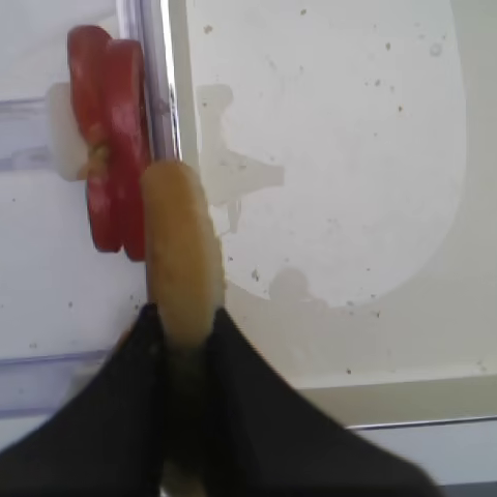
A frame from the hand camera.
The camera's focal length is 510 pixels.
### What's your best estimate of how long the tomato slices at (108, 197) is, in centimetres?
About 8.8 centimeters.

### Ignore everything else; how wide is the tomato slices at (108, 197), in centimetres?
About 2.5 centimeters.

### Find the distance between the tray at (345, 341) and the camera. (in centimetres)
About 27.5 centimeters.

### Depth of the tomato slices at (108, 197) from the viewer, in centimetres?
About 20.2 centimeters.

